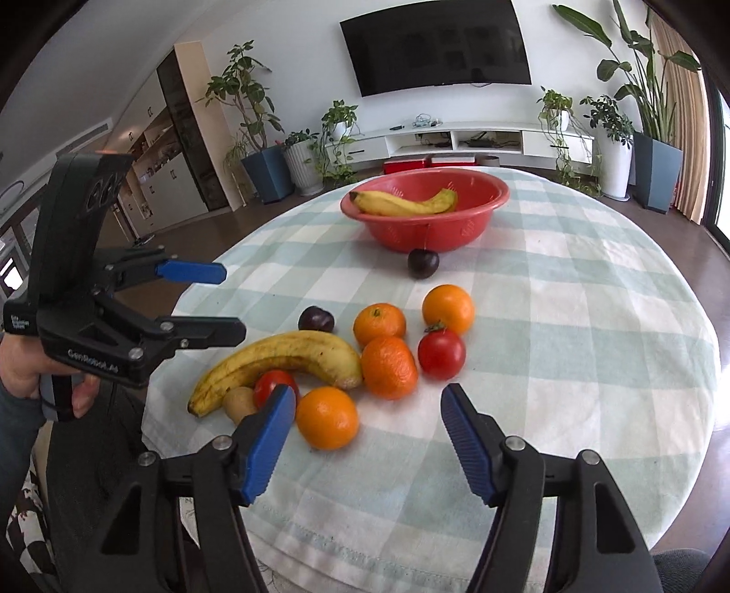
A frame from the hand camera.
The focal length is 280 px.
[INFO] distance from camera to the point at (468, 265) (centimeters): 26
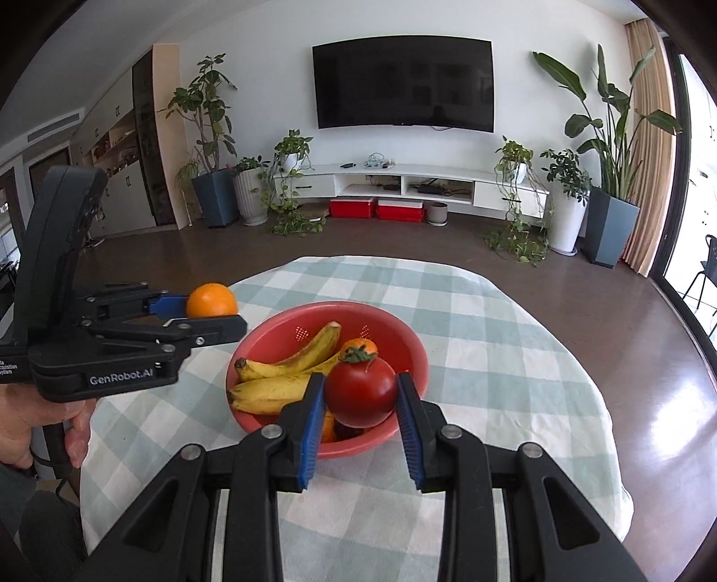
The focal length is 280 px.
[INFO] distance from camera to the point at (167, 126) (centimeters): 186
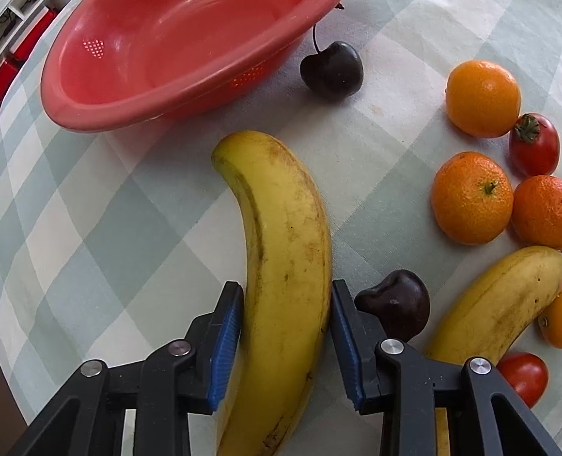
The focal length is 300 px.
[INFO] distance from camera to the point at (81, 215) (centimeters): 16
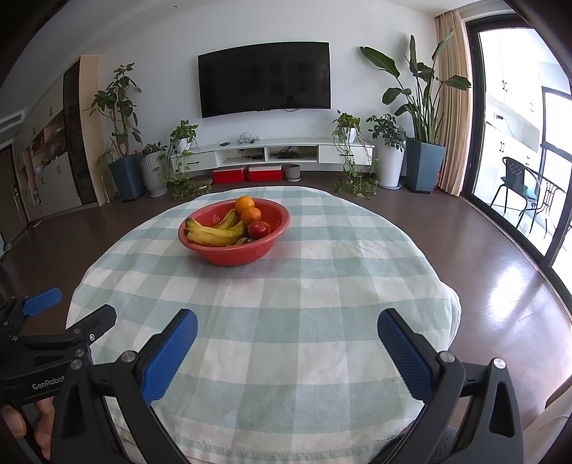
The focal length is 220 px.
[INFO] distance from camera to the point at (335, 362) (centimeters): 21
